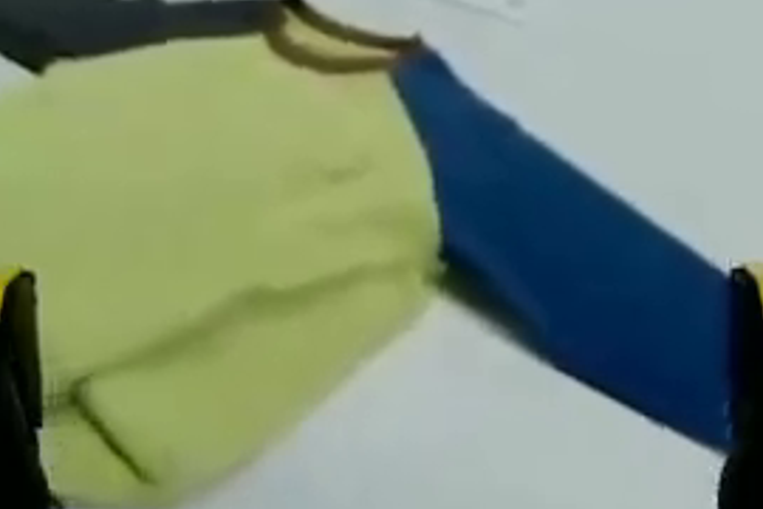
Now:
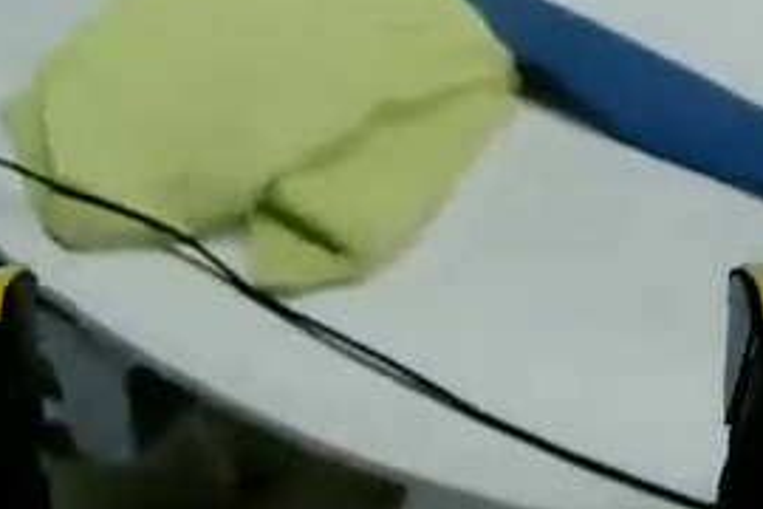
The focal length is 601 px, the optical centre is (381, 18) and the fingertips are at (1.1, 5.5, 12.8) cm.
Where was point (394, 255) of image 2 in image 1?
[204, 495]
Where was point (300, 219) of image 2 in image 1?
[107, 429]
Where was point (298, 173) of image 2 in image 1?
[119, 372]
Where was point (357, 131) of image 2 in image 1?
[208, 323]
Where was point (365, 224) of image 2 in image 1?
[173, 457]
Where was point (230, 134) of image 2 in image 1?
[65, 298]
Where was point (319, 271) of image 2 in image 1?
[117, 493]
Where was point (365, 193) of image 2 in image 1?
[191, 412]
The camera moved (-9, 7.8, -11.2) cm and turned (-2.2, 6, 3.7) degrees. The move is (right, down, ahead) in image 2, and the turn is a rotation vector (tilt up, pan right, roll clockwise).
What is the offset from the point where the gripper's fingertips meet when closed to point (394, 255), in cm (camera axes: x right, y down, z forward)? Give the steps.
In image 1: (204, 495)
Lens distortion: too large to triangulate
Estimated depth ≈ 30.2 cm
Right of the camera ≈ 0.7 cm
Down from the camera ≈ 12.7 cm
Offset = (right, down, depth) - fingertips = (0.7, 12.7, 30.2) - (1.1, 5.5, 12.8) = (-0.4, 7.2, 17.4) cm
Between the fingers? no
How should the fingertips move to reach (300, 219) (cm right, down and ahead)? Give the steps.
In image 1: (107, 429)
Lens distortion: too large to triangulate
Estimated depth ≈ 30.7 cm
Right of the camera ≈ -4.3 cm
Down from the camera ≈ 10.8 cm
Offset = (right, down, depth) - fingertips = (-4.3, 10.8, 30.7) - (1.1, 5.5, 12.8) = (-5.4, 5.3, 17.9) cm
Between the fingers? no
